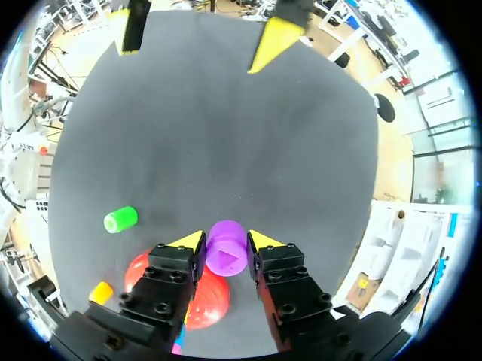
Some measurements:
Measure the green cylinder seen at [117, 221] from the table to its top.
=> It stands 53 mm high.
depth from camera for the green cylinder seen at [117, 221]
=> Its depth is about 143 mm.
